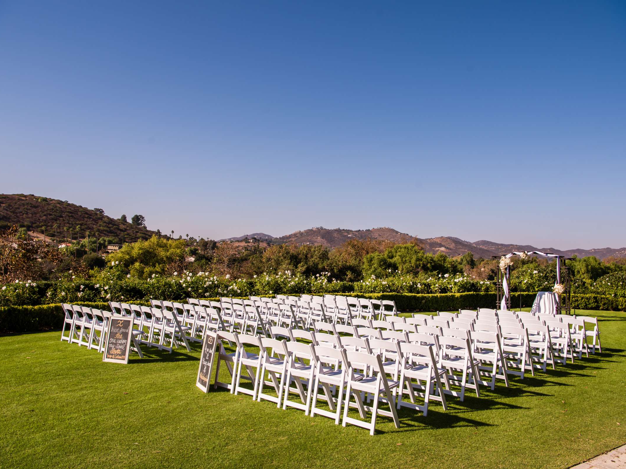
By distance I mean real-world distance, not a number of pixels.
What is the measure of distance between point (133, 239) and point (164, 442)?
65.6m

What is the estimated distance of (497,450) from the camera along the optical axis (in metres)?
3.82

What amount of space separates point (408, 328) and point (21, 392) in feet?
17.7

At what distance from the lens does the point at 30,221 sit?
53.2m

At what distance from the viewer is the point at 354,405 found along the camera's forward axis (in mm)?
4653

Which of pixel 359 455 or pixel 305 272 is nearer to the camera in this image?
pixel 359 455

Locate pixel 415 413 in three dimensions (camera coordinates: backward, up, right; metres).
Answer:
(-4.85, -1.96, 1.12)

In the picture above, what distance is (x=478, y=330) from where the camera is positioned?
24.4 feet

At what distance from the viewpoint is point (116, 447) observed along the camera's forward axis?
3.78 m

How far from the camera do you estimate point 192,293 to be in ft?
44.8

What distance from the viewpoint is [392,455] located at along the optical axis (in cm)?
370

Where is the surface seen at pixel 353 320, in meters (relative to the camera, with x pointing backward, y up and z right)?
(-7.37, -1.43, 0.68)

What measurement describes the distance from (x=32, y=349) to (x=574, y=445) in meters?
8.51

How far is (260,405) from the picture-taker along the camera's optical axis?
16.3 ft

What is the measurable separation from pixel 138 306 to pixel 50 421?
434 cm

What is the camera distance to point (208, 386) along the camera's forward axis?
5425 millimetres

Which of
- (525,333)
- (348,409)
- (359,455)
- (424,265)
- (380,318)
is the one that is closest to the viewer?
(359,455)

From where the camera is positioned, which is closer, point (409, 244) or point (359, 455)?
point (359, 455)

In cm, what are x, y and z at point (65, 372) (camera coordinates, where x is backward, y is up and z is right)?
(-627, -195, -348)

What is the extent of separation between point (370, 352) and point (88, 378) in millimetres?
3878

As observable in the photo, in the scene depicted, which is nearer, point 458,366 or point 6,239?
point 458,366

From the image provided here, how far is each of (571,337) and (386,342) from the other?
5094 millimetres

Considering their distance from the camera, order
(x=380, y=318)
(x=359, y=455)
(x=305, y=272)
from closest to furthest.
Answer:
(x=359, y=455)
(x=380, y=318)
(x=305, y=272)
